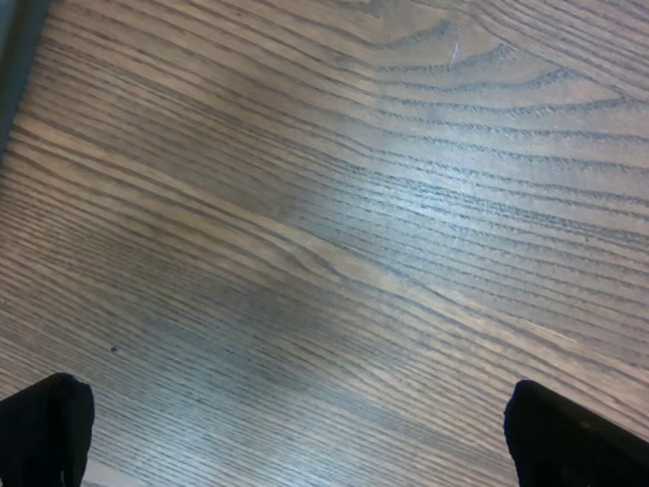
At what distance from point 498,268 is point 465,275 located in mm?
17

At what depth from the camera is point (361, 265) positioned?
0.226 metres

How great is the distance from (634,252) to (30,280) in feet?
1.024

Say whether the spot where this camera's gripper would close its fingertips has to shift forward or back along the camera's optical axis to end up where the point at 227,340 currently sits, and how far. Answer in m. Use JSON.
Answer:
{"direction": "forward", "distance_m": 0.133}

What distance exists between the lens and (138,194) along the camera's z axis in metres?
0.217

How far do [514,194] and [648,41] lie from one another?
0.095 meters

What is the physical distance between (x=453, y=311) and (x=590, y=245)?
7.6 cm

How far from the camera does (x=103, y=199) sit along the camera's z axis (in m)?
0.217

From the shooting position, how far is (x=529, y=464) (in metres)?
0.090

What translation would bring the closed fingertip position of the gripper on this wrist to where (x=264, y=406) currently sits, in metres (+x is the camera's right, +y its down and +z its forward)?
(-0.025, 0.053, 0.138)

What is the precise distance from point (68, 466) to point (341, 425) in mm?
170

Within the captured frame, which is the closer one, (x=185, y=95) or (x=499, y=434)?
(x=185, y=95)

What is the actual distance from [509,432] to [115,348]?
199mm

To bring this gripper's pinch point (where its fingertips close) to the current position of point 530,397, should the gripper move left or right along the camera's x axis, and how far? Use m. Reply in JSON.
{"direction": "right", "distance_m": 0.048}

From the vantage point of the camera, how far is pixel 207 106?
0.702ft

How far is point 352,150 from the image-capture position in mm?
220

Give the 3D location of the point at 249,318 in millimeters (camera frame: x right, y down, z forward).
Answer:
(-39, 39, 227)

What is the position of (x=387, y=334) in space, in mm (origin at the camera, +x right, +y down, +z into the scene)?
(32, 47, 231)

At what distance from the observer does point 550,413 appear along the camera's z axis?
0.273 feet

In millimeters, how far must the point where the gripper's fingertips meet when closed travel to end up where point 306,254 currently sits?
133

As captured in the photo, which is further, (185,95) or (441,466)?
(441,466)

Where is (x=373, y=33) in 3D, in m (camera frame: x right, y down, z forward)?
(0.024, -0.102, 0.214)

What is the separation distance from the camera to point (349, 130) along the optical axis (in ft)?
0.717

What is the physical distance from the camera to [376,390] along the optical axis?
23.4 centimetres

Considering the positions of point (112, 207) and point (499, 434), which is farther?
point (499, 434)
